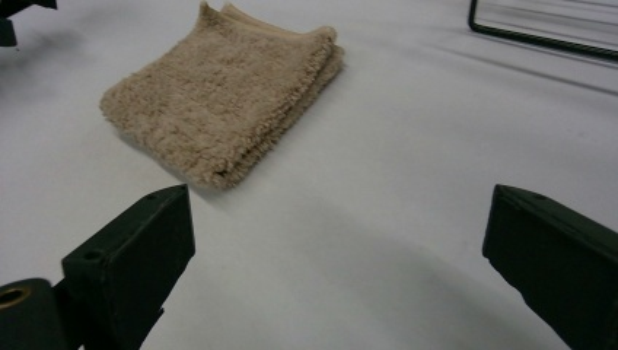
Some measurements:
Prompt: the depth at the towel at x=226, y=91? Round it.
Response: 20cm

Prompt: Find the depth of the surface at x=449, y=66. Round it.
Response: 19cm

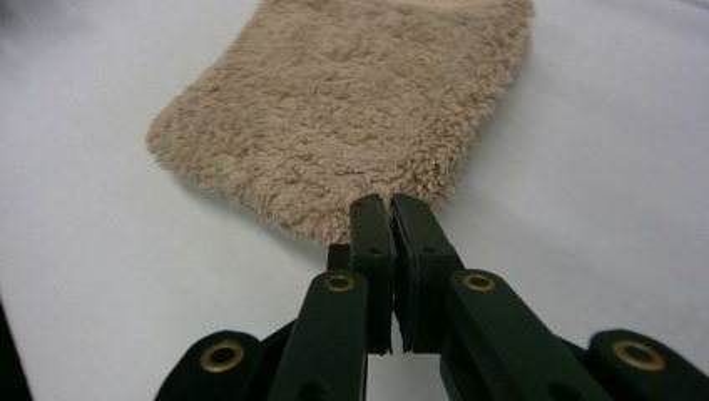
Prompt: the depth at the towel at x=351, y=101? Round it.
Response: 15cm

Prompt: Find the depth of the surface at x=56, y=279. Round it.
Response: 16cm

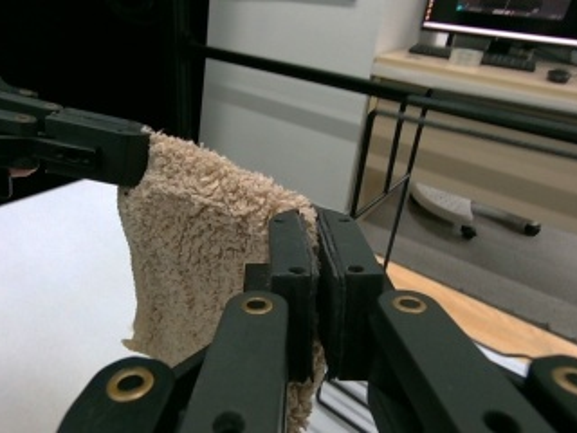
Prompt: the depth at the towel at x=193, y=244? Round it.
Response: 17cm

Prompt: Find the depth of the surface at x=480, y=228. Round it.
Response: 193cm

